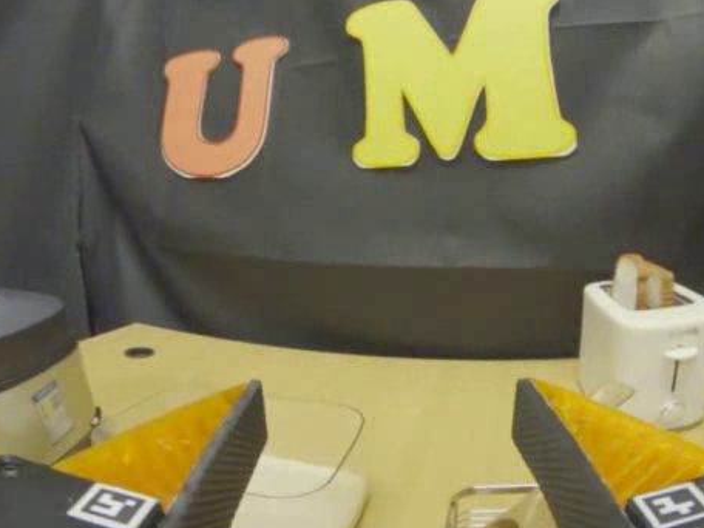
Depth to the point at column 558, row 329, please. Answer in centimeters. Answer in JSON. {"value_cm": 70.5}
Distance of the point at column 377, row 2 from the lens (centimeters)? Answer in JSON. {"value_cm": 75.8}
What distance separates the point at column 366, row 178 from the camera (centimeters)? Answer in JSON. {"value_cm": 80.6}
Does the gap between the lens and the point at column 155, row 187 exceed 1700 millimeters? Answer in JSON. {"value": false}
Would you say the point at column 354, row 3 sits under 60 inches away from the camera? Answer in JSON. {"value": true}
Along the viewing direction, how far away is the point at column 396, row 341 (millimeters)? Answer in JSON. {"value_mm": 825}
